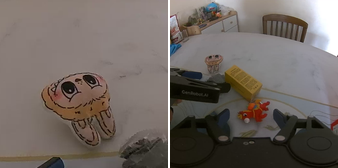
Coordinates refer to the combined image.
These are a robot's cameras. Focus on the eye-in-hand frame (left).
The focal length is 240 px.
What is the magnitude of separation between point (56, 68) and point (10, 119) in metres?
0.072

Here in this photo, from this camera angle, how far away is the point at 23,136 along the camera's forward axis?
0.182m

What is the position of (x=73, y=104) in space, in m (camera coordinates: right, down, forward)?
(-0.007, 0.014, 0.164)

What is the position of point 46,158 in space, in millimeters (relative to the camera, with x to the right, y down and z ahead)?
(-28, 52, 166)

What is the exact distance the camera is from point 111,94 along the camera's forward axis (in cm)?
21.1

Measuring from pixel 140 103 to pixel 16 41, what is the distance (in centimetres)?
16.9

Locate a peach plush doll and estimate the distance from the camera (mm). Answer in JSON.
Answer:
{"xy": [79, 110], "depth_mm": 163}

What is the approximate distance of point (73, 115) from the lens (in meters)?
0.162

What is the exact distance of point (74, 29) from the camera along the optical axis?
0.973ft

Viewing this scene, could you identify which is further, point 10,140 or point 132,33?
point 132,33

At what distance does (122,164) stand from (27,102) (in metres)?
0.099

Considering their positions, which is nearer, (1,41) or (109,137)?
(109,137)

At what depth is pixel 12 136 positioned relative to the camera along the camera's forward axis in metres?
0.183

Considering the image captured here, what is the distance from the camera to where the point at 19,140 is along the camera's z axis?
7.05 inches

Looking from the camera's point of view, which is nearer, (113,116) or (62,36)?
(113,116)

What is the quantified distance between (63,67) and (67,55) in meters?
0.020

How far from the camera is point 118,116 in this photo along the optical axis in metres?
0.192

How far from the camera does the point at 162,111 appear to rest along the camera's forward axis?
193mm
